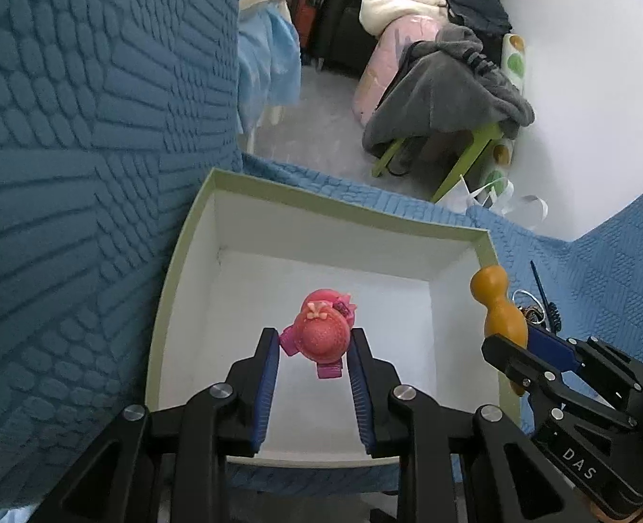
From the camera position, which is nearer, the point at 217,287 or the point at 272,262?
the point at 217,287

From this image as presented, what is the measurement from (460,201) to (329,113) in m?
0.745

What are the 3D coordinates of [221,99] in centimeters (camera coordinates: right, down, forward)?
(-8.4, -13.7, 21.0)

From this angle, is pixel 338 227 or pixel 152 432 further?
pixel 338 227

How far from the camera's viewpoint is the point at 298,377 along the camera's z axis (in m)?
0.237

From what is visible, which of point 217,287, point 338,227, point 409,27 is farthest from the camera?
point 409,27

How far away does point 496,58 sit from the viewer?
29.32 inches

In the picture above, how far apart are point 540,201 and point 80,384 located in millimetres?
829

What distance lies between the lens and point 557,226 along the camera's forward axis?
633 mm

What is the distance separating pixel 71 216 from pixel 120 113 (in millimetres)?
50

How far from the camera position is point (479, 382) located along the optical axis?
8.14 inches

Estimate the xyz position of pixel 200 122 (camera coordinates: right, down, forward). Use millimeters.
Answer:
(-87, -101, 182)

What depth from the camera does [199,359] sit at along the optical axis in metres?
0.220

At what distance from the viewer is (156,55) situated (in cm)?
10.1

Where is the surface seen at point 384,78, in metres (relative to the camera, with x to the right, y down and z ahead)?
(0.243, -0.682, 0.926)

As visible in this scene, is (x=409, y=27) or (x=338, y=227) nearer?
(x=338, y=227)

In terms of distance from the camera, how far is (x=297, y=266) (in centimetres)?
28.8

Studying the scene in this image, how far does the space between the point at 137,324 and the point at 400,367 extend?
230 mm

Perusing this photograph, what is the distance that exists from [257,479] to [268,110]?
85.9 centimetres

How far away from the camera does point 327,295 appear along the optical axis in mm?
125

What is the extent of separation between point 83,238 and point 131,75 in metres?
0.074

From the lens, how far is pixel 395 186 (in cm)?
100.8

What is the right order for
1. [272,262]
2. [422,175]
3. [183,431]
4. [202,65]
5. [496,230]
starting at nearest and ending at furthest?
[183,431]
[202,65]
[272,262]
[496,230]
[422,175]
